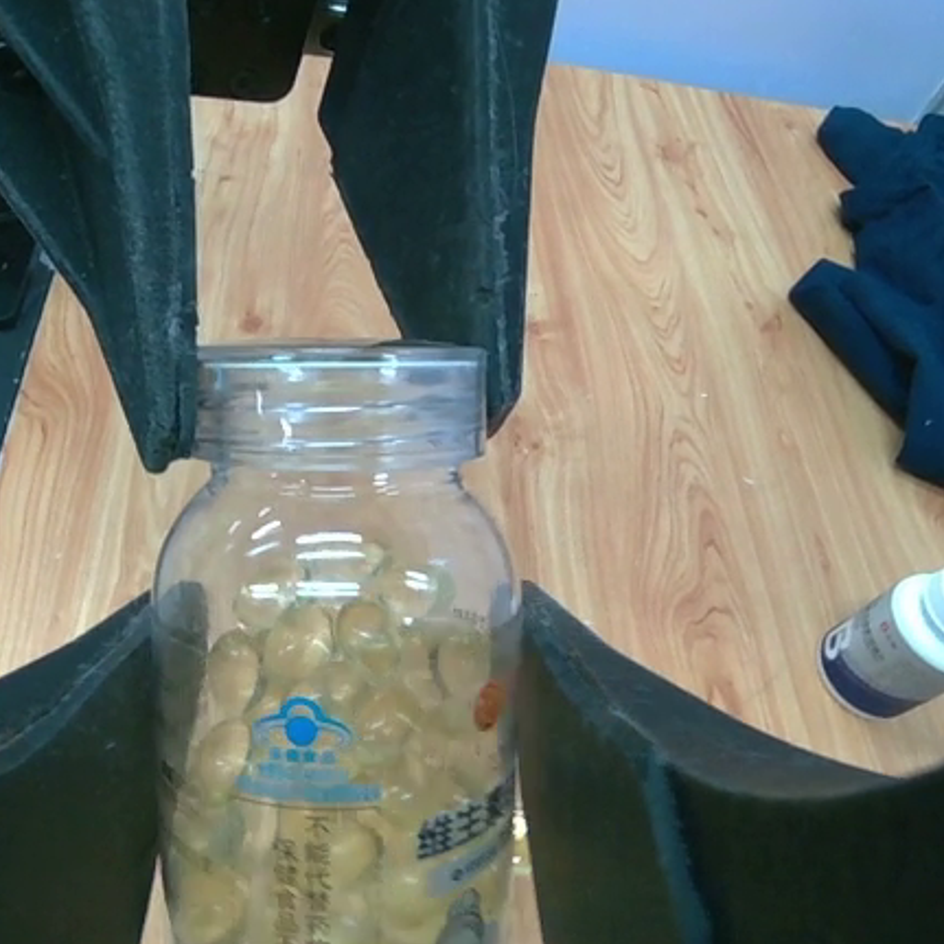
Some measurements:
fingertips to the vial at pixel (x=929, y=636) along approach axis (inches) = 4.3
the vial at pixel (x=929, y=636) offset from gripper (L/R) (inches) = 9.6 to the right
